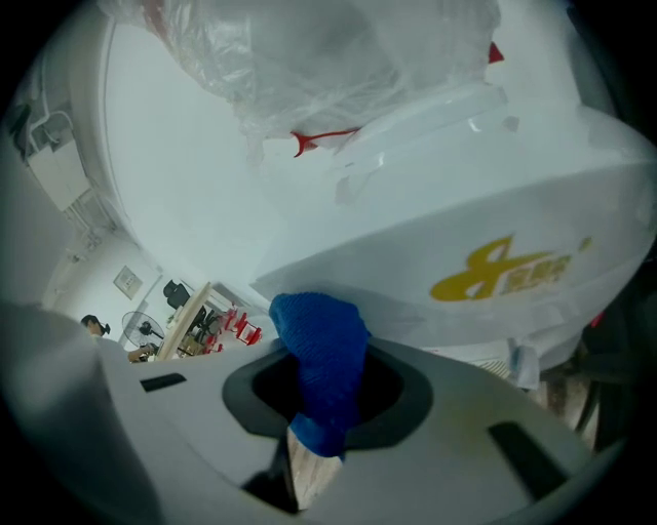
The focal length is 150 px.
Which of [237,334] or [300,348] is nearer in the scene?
[300,348]

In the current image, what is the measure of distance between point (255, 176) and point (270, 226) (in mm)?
153

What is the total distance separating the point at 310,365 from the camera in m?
0.066

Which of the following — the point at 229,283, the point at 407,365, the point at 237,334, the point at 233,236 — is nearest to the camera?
the point at 407,365

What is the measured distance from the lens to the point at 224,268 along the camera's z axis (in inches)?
32.27

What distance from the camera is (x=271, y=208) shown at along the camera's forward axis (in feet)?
1.308

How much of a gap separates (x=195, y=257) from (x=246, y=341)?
711mm

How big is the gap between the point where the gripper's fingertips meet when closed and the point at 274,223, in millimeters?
393

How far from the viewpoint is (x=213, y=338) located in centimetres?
90.1

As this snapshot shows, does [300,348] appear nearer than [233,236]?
Yes

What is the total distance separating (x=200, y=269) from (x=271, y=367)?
1373mm

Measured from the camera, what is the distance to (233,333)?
78.6cm

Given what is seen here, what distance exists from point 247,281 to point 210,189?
0.565 metres

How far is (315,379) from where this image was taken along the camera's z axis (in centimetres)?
6.3

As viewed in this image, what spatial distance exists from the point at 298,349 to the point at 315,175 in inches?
12.54

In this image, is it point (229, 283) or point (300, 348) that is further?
point (229, 283)

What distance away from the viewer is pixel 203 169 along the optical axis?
0.356m

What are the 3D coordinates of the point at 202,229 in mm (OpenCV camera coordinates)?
(-577, -135, 593)

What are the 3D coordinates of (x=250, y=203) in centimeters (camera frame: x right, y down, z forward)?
(-22.2, -15.9, 40.7)

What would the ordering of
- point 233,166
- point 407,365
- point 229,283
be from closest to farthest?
point 407,365, point 233,166, point 229,283

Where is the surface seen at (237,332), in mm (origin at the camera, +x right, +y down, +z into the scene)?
(-511, 421, 754)

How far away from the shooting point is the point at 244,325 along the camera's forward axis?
0.756m

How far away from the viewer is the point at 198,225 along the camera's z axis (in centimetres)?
57.9

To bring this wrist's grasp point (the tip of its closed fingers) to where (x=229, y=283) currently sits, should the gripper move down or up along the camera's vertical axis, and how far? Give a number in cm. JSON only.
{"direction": "down", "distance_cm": 12.7}

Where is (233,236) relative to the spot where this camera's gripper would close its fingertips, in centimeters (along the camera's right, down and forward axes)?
(-36.5, -14.0, 44.5)

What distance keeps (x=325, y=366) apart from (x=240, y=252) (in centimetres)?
68.0

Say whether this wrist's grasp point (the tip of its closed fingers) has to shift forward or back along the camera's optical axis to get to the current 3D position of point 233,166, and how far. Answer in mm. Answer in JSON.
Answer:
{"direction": "forward", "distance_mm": 224}
